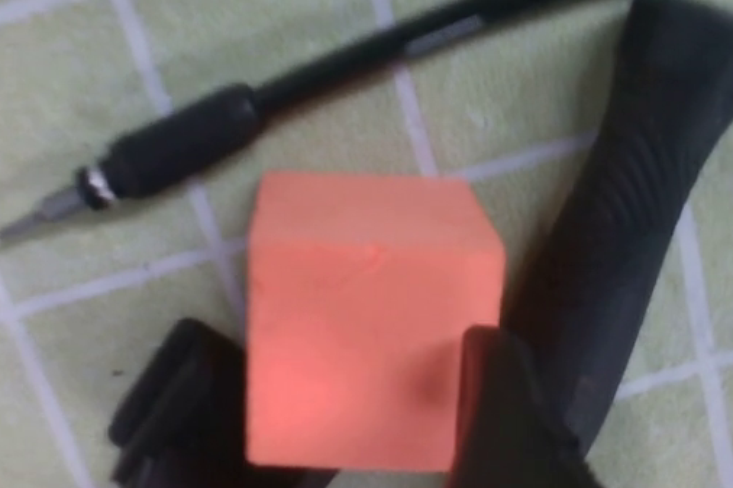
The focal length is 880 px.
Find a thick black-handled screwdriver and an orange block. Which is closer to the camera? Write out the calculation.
Thick black-handled screwdriver: at (149, 161), depth: about 13.9 cm
Orange block: at (374, 270), depth: about 11.8 cm
Comparison: 11.8 < 13.9
Answer: orange block
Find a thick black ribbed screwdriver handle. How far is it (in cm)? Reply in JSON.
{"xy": [693, 61], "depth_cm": 12.8}
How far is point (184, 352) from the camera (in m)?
0.15
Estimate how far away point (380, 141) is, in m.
0.15
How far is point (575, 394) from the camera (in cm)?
14.3
